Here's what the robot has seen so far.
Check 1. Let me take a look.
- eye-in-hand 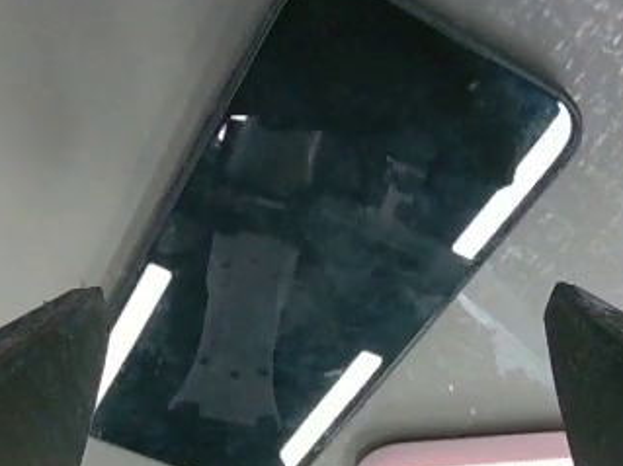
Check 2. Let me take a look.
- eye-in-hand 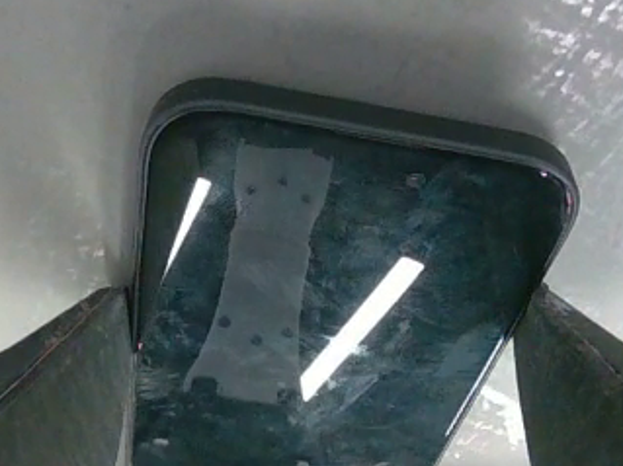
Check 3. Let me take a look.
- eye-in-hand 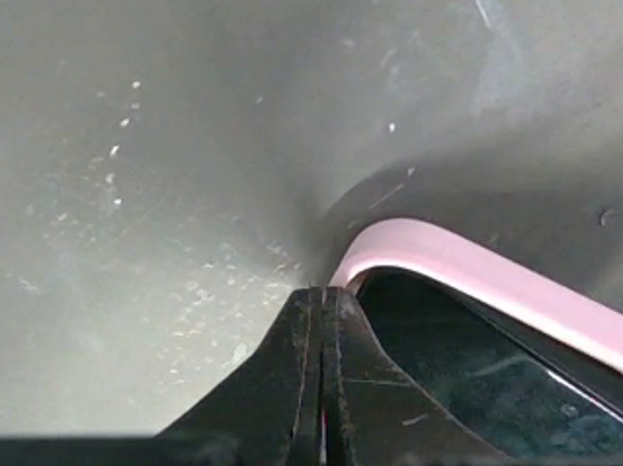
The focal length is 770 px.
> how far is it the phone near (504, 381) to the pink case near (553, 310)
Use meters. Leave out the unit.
0.016
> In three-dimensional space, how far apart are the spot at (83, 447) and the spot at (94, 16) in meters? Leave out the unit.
0.082
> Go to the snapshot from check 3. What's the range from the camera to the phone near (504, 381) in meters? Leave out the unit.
0.137
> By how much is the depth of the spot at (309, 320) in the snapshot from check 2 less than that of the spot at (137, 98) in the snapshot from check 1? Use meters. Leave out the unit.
0.023
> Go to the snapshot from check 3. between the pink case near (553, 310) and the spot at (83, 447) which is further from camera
pink case near (553, 310)
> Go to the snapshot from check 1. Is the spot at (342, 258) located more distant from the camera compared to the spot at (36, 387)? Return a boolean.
True
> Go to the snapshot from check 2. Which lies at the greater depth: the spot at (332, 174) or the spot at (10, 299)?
spot at (10, 299)
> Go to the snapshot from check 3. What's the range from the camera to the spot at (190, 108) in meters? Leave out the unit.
0.119
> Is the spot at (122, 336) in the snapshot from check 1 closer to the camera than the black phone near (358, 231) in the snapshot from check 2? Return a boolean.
False
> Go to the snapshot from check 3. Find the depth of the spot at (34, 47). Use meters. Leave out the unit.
0.106
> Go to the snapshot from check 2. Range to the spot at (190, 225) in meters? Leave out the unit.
0.129
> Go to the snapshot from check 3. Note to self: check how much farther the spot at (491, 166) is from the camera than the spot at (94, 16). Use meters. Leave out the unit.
0.036
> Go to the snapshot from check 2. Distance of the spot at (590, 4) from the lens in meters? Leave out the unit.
0.111
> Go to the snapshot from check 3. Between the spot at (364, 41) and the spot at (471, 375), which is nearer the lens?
spot at (364, 41)
